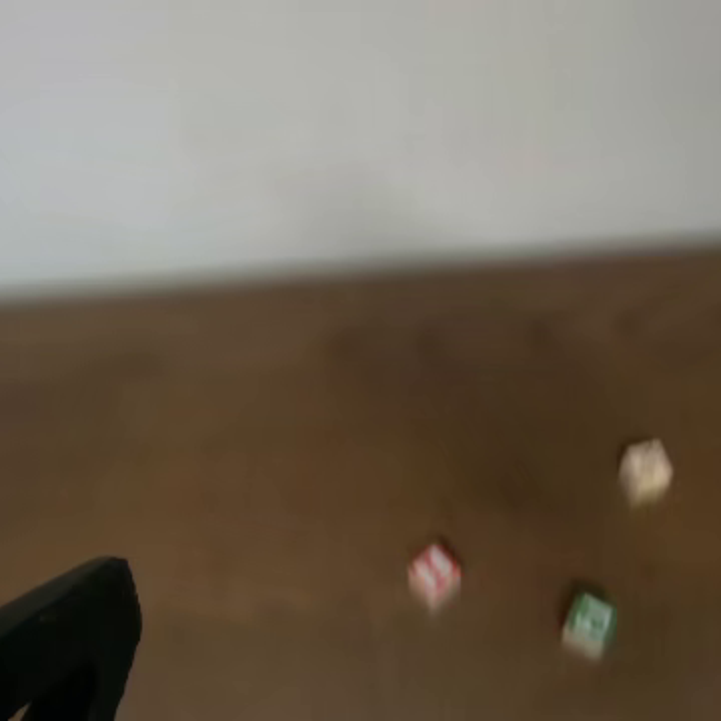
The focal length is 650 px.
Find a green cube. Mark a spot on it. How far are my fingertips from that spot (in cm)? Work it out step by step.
Where the fingertips would meet: pixel (422, 591), depth ~ 9.5 cm
Green cube: pixel (591, 613), depth ~ 47.8 cm
Forward = object depth - fingertip depth = 47.8 - 9.5 = 38.3 cm
Right of the fingertips ~ 12.1 cm
Down from the fingertips ~ 15.2 cm
Distance = sqrt(forward**2 + right**2 + down**2) = sqrt(38.3**2 + 12.1**2 + 15.2**2) = 42.9 cm
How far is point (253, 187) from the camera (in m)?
0.649
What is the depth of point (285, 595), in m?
0.518
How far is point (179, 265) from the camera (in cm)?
72.7
